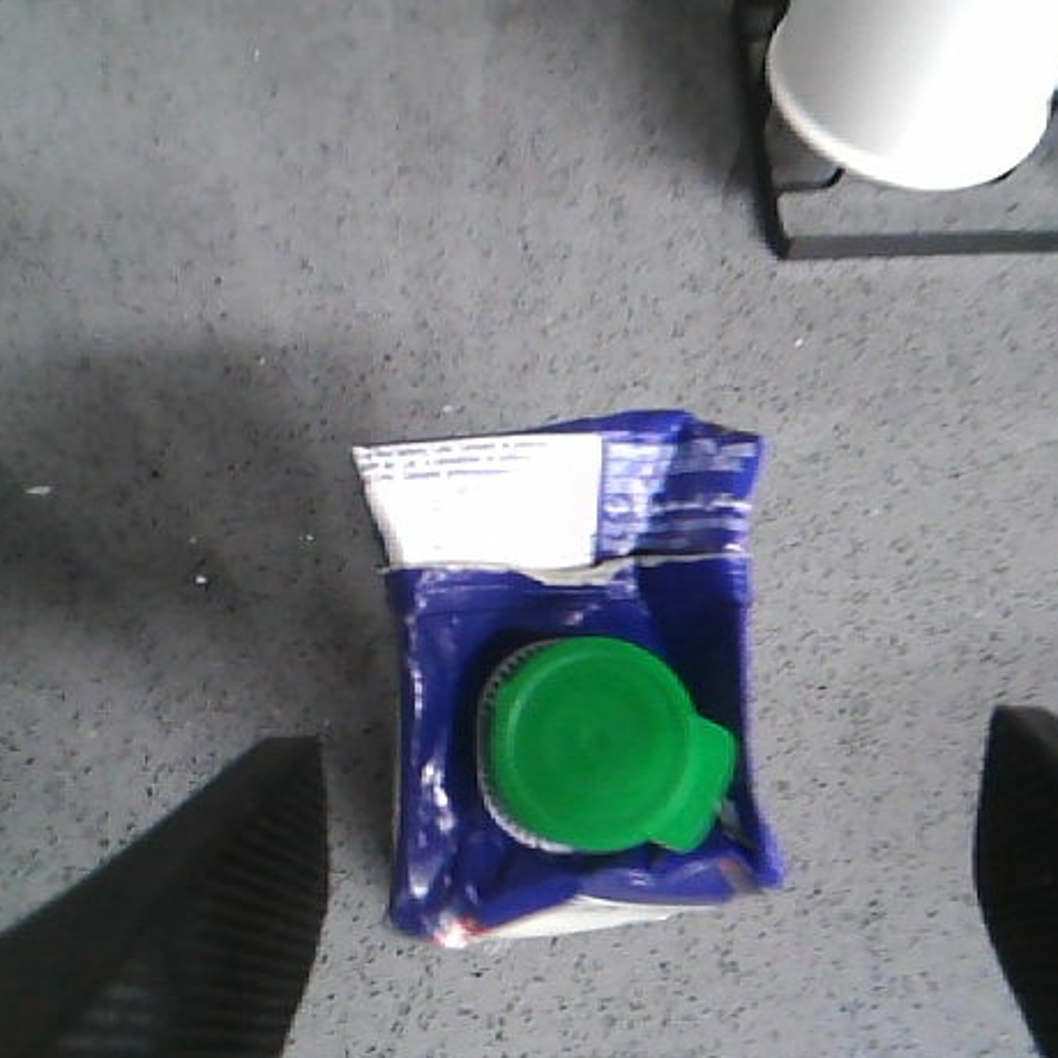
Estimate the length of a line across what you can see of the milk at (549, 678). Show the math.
Physical span: about 5.4 cm
Edge pixels: (398, 690), (748, 664)
Apparent span = sqrt((748 - 398)^2 + (690 - 664)^2) = 351 px
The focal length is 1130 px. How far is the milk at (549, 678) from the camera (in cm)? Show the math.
Distance = focal length * physical span / apparent span = 1130 * 5.4 / 351 = 17.4 cm
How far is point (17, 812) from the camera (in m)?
0.333
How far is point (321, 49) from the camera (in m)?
0.450
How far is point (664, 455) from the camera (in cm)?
18.9
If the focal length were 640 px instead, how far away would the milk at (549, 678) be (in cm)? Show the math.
Distance = focal length * physical span / apparent span = 640 * 5.4 / 351 = 9.8 cm
